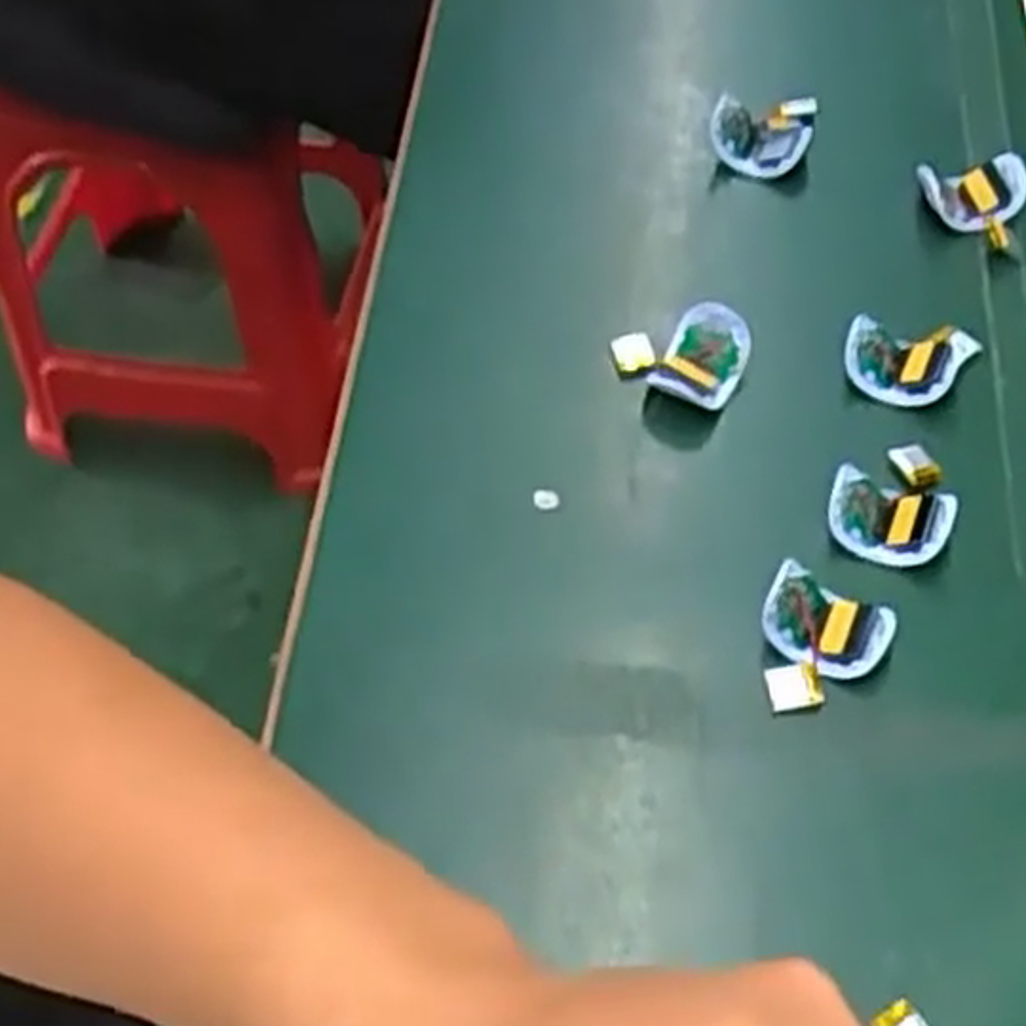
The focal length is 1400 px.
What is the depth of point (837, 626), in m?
0.463
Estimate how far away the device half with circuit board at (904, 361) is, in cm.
54.7
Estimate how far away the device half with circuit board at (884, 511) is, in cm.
50.3
